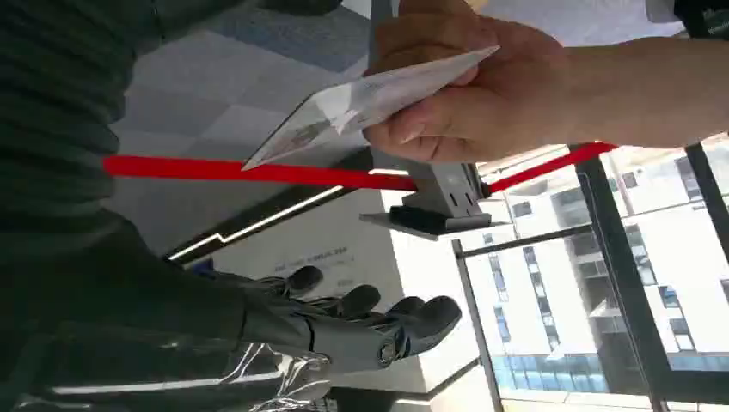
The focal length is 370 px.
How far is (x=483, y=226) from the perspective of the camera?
1.23m

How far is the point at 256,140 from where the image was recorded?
2703 millimetres

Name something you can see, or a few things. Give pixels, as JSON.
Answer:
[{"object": "grey stand", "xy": [439, 207]}, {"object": "card", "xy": [360, 108]}]
